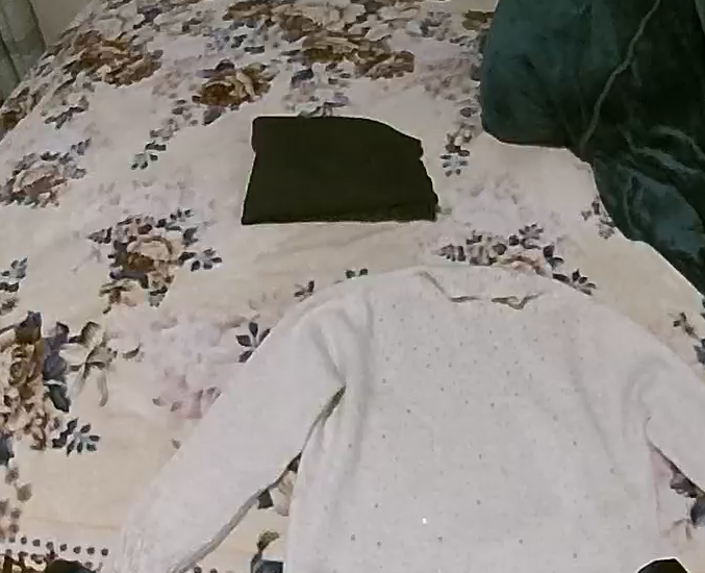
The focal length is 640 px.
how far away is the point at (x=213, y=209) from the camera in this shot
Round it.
103 centimetres
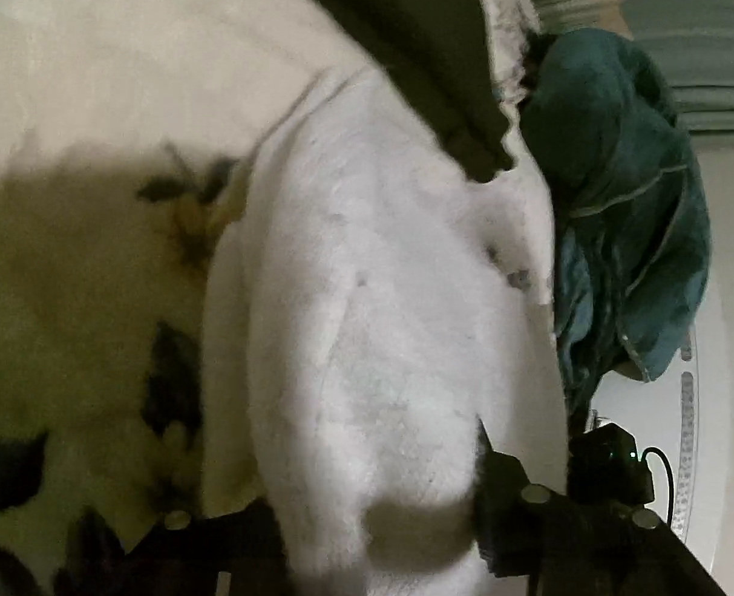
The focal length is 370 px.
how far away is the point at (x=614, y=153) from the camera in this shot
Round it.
47 centimetres
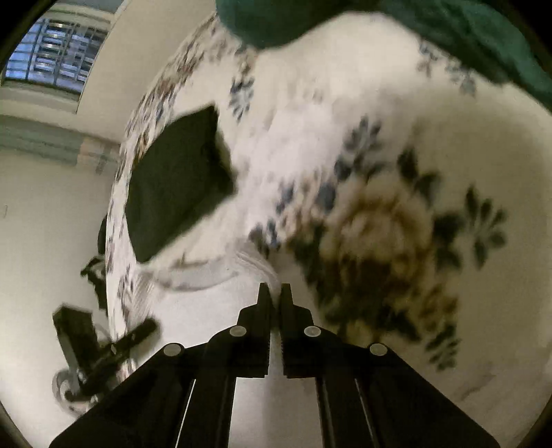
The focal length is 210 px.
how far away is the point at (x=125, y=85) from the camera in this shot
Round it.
75 centimetres
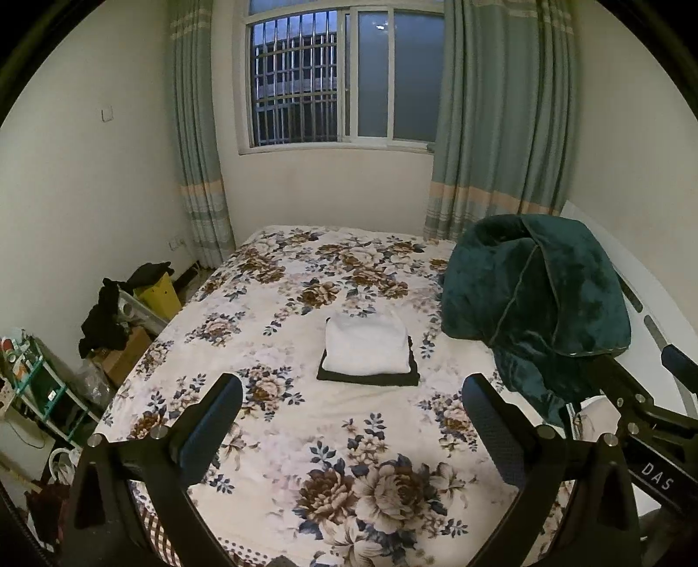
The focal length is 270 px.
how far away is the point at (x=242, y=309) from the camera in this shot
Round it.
101 centimetres
